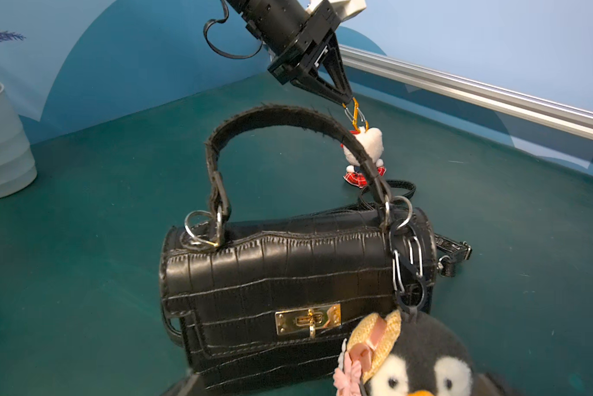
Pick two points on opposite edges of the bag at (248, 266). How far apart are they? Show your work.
True size ≈ 16.3 cm
Edges: (164, 321), (383, 180)
Apparent size = sqrt((383 - 164)^2 + (321 - 180)^2) = 260 px
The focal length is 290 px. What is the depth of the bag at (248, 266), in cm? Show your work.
Depth = focal length * true size / apparent size = 290 * 16.3 / 260 = 18.2 cm
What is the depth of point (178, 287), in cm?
17.6
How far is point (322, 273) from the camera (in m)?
0.187
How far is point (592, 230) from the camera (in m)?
0.418
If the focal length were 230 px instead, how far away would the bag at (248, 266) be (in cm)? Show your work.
Depth = focal length * true size / apparent size = 230 * 16.3 / 260 = 14.4 cm
